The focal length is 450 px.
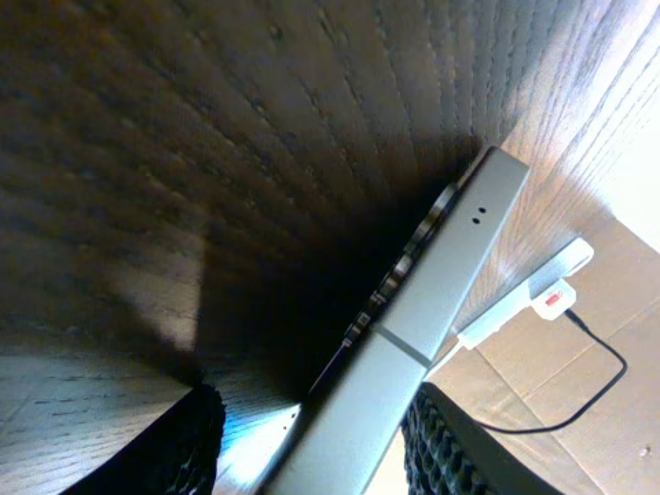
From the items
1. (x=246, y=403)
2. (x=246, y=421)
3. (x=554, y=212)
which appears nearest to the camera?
(x=246, y=403)

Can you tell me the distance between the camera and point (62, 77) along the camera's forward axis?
26 millimetres

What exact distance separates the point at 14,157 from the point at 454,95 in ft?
0.170

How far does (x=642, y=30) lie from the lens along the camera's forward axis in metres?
0.092

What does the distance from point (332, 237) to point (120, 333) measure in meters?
0.035

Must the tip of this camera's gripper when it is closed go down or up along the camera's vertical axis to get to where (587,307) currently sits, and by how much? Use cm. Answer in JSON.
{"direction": "down", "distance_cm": 9.4}

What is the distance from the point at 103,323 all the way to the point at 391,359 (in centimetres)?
4.2

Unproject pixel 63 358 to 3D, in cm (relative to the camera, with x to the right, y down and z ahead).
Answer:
(-3.1, 1.3, 5.0)

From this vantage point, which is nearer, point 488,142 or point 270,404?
point 488,142

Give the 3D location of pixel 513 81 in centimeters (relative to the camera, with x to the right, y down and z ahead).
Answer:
(2.8, -2.6, 7.0)

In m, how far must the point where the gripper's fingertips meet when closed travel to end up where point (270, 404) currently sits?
0.068

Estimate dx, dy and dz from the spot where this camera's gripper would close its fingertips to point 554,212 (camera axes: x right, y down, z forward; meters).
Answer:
(0.125, -0.053, 0.148)

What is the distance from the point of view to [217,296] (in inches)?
2.49

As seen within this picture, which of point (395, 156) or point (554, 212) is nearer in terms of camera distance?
point (395, 156)

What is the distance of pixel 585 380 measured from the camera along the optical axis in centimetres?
94.9

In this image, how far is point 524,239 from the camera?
253mm

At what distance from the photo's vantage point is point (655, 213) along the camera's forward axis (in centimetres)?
86.4

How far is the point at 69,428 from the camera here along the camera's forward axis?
0.066m

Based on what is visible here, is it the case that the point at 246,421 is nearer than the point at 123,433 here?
No

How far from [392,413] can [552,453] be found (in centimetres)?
105.9

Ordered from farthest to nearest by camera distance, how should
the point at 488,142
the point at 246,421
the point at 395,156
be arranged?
the point at 246,421
the point at 488,142
the point at 395,156

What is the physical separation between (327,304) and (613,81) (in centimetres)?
8.6

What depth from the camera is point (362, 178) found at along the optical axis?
63 mm

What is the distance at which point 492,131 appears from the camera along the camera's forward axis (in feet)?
0.270

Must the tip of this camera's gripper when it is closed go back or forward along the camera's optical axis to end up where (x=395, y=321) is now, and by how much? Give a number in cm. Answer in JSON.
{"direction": "back", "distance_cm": 2.2}

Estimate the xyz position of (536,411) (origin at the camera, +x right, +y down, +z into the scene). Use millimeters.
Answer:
(441, 351, 967)

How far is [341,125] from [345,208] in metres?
0.019
